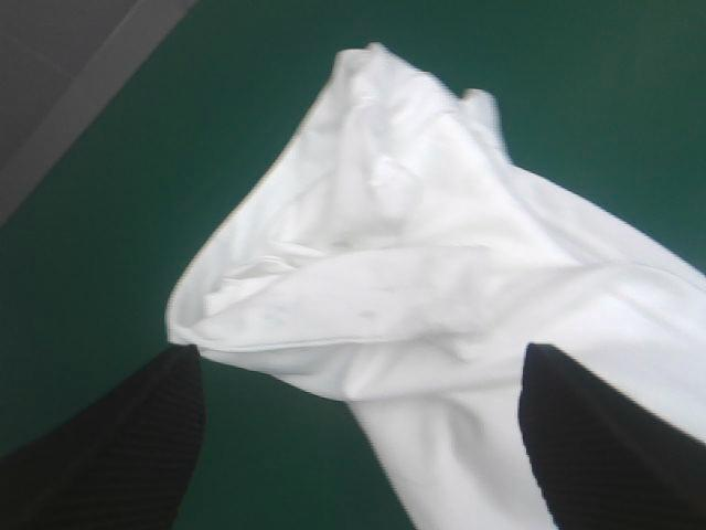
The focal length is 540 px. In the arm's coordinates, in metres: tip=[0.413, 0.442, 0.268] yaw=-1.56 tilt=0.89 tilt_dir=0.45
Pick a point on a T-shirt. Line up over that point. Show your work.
T-shirt: at (419, 298)
Going straight down, the gripper lands at: (513, 437)
Offset right in the picture ≈ -0.037 m
Offset up in the picture ≈ 0.067 m
Picture right, in the arm's axes = (cos(yaw), sin(yaw)) = (cos(-1.56), sin(-1.56)) = (0.011, -1.000)
Picture up, in the arm's axes = (-sin(yaw), cos(yaw)) = (1.000, 0.011)
Move = offset right × picture right + offset up × picture up = -0.037 × (0.011, -1.000) + 0.067 × (1.000, 0.011) = (0.067, 0.038) m
Goal = tip + move = (0.413, 0.442) + (0.067, 0.038) = (0.480, 0.480) m
Length of the move = √(0.067² + 0.038²) = 0.077 m
Already lined up (within 0.02 m)? 0.077 ≥ 0.02, so no
